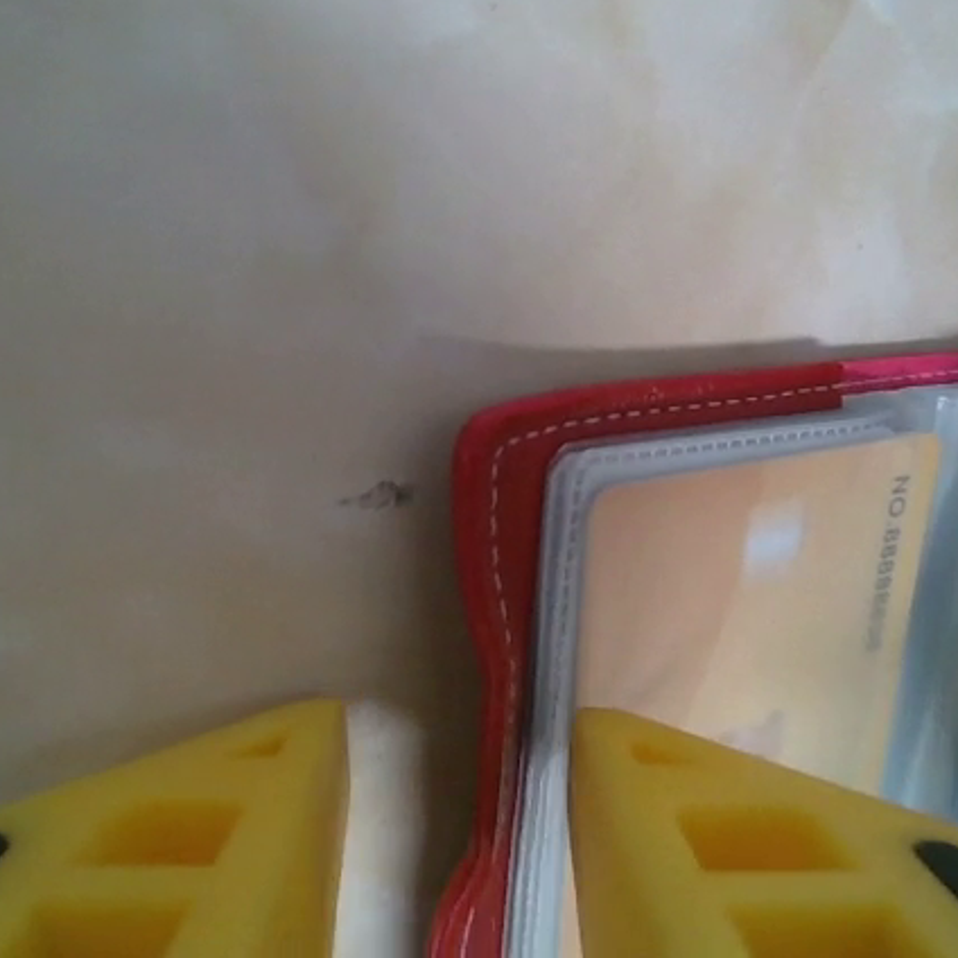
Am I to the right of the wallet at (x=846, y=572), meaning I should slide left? no
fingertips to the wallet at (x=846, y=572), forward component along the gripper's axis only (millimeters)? 25
